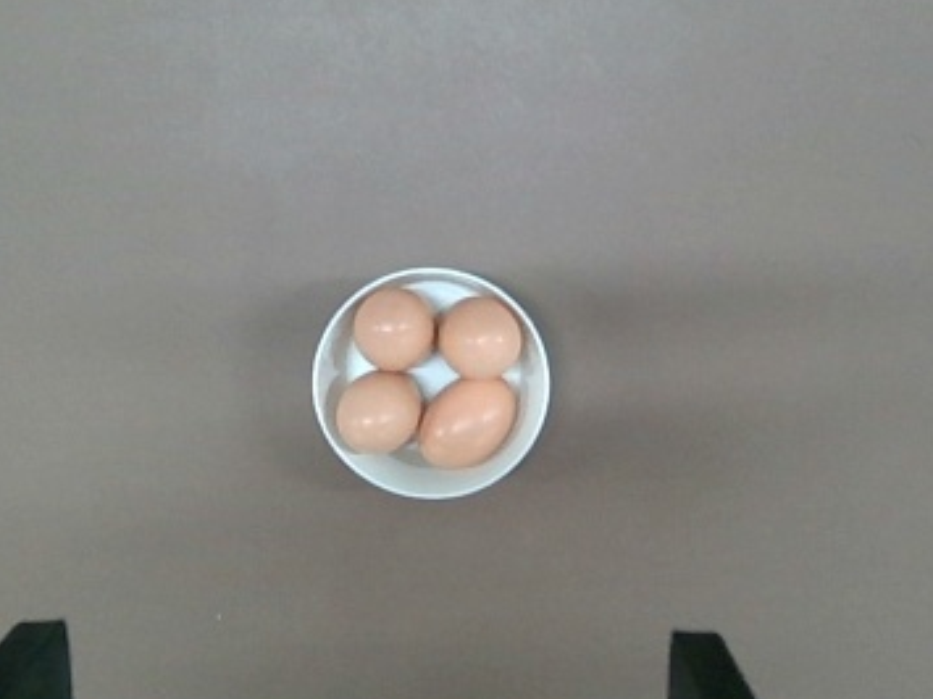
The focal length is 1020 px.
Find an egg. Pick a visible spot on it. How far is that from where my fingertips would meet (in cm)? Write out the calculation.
Where the fingertips would meet: pixel (378, 650), depth ≈ 16.4 cm
Egg: pixel (471, 419), depth ≈ 50.6 cm
Forward = object depth − fingertip depth = 50.6 − 16.4 = 34.2 cm
Right of the fingertips ≈ 2.4 cm
Down from the fingertips ≈ 0.9 cm
Straight-line distance = √(forward² + right² + down²) = √(34.2² + 2.4² + 0.9²) = 34.3 cm
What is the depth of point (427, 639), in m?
0.58
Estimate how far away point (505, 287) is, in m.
0.55
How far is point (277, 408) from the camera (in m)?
0.56
